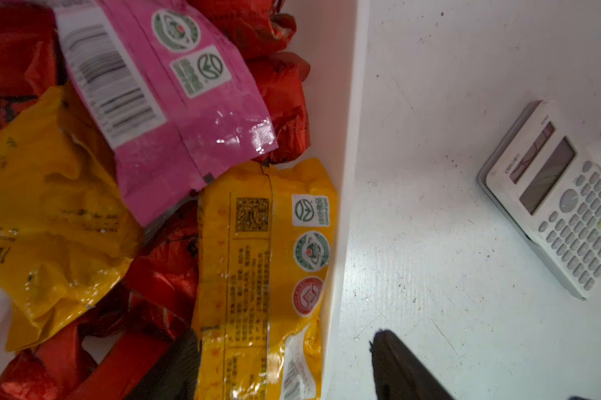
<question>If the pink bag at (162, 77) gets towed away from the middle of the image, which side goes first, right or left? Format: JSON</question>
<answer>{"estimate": "left"}</answer>
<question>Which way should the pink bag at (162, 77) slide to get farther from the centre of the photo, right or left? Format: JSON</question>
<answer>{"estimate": "left"}</answer>
